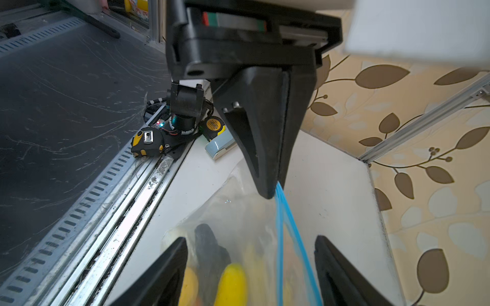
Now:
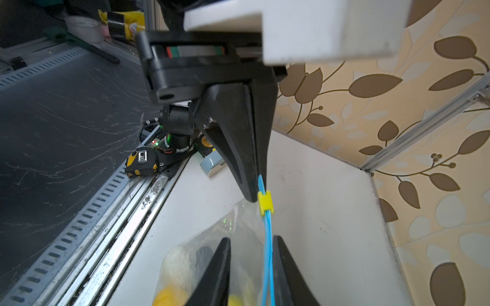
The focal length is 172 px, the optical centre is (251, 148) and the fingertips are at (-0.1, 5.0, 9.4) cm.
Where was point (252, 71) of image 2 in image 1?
[293, 56]
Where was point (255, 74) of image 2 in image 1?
[296, 61]
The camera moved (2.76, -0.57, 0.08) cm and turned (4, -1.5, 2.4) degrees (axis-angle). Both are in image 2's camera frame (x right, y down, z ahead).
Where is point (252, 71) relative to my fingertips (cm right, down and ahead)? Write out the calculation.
Same point in image 1: (293, 56)
Lens distortion: small
With the camera's turn undone = (293, 56) rotated by (-4, 1.5, -2.4) degrees = (293, 69)
Parallax in x = 293 - 252 = 41 px
Pixels from centre = 293 - 251 = 42 px
Depth = (focal length * move right - pixels from centre * move ahead) / parallax = (172 * 2.76 - 42 * 0.08) / 41 = (474.72 - 3.36) / 41 = 471.36 / 41 = 11.5 cm
Right of the camera ≈ 0.1 cm
Down from the camera ≈ -4.9 cm
Offset = (right, down, depth) - fingertips = (0.1, -4.9, 11.5) - (-0.1, 5.0, 9.4) = (0.2, -9.9, 2.1) cm
Would closing now pinch that exact spot? no
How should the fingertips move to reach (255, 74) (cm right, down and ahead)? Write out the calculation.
Same point in image 1: (296, 61)
Lens distortion: small
With the camera's turn undone = (296, 61) rotated by (-4, 1.5, -2.4) degrees = (296, 73)
Parallax in x = 296 - 255 = 41 px
Pixels from centre = 296 - 251 = 45 px
Depth = (focal length * move right - pixels from centre * move ahead) / parallax = (172 * 2.76 - 45 * 0.08) / 41 = (474.72 - 3.6) / 41 = 471.12 / 41 = 11.5 cm
Right of the camera ≈ 0.3 cm
Down from the camera ≈ -4.6 cm
Offset = (right, down, depth) - fingertips = (0.3, -4.6, 11.5) - (-0.1, 5.0, 9.4) = (0.4, -9.6, 2.1) cm
Would closing now pinch that exact spot? no
